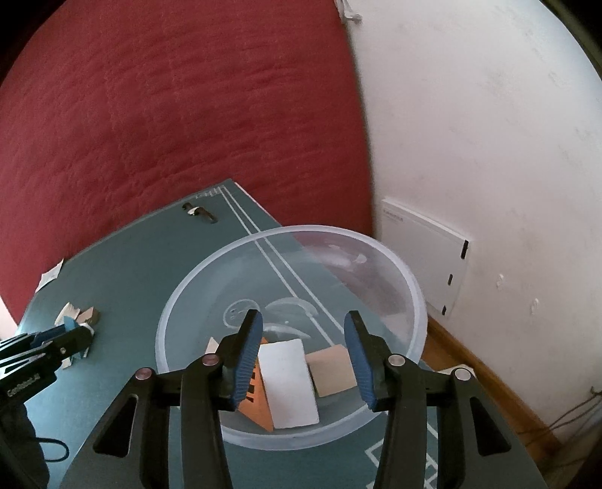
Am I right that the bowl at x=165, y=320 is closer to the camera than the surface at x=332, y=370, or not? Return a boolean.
false
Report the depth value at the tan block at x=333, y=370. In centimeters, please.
14.4 centimeters
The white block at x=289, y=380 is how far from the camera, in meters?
0.129 meters
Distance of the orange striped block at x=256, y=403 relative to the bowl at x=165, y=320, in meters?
0.119 meters
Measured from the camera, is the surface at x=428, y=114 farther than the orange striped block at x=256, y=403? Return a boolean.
true
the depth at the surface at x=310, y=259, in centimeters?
26.6 centimeters
